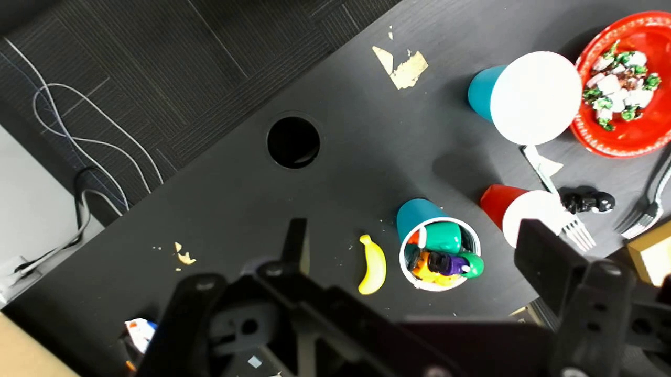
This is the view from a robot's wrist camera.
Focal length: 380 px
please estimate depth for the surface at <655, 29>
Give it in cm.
It's roughly 46.7 centimetres from the lens.
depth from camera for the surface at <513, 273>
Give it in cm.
That's 62.6 centimetres.
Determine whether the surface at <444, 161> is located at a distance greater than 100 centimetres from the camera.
No
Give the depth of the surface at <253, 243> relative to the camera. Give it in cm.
Its depth is about 58.0 centimetres.
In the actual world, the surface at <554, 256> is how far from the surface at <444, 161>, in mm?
approx 432 millimetres
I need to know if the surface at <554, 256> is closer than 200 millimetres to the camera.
Yes
